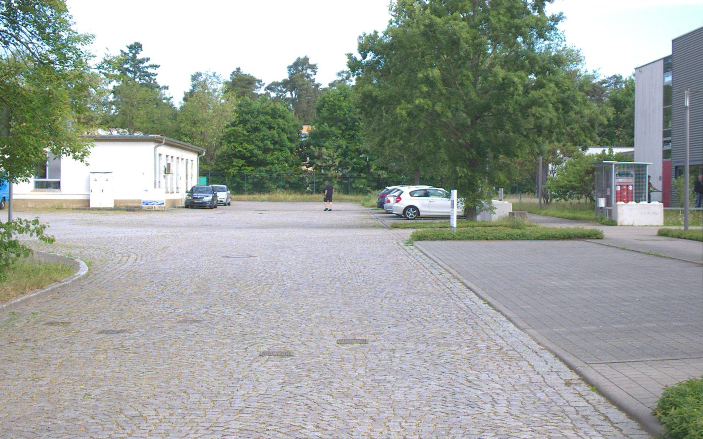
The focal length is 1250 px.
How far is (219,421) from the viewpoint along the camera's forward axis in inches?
330

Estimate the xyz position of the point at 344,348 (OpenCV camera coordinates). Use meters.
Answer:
(-0.05, 1.29, 12.19)

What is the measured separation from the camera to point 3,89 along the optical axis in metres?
17.4

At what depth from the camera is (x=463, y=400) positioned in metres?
9.39

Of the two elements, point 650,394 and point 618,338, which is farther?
point 618,338

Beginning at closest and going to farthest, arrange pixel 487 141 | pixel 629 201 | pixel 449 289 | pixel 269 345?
1. pixel 269 345
2. pixel 449 289
3. pixel 487 141
4. pixel 629 201

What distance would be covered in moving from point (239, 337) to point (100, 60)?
5423 mm

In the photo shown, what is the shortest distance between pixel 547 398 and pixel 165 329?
17.4 feet

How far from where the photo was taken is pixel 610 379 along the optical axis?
407 inches

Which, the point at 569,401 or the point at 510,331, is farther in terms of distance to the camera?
the point at 510,331

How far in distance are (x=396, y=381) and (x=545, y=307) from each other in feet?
21.3

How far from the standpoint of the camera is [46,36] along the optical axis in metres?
15.6

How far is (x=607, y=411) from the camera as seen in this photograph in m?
9.19

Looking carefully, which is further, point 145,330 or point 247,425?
point 145,330

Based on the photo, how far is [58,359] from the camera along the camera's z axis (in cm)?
1135

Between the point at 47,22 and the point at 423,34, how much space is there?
29.5 meters

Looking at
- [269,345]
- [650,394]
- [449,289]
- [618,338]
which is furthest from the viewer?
[449,289]

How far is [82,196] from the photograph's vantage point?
72.4m

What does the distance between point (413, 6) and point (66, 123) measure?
29.0 metres

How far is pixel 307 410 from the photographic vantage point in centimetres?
887

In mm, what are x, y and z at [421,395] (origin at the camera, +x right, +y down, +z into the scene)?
(558, 1377, 9612)

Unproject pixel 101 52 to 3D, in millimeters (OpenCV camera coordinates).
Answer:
(-3208, -2099, 16287)

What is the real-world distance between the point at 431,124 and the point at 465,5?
4566 millimetres
